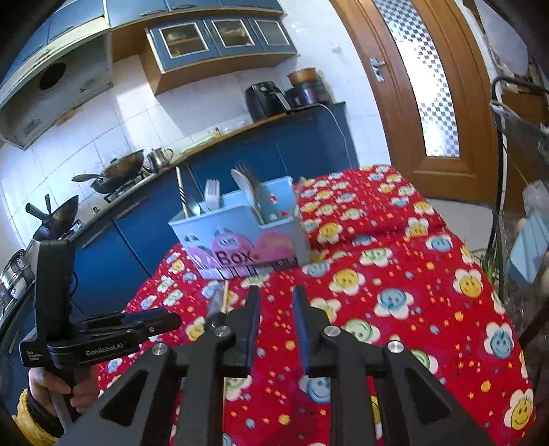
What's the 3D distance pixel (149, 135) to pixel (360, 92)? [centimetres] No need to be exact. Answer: 146 centimetres
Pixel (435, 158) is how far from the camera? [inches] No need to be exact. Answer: 40 inches
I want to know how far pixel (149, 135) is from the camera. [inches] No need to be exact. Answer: 40 inches
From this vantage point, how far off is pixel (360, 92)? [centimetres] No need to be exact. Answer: 115 centimetres
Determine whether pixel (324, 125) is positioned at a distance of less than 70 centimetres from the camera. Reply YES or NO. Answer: NO
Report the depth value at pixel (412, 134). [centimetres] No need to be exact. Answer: 105 centimetres
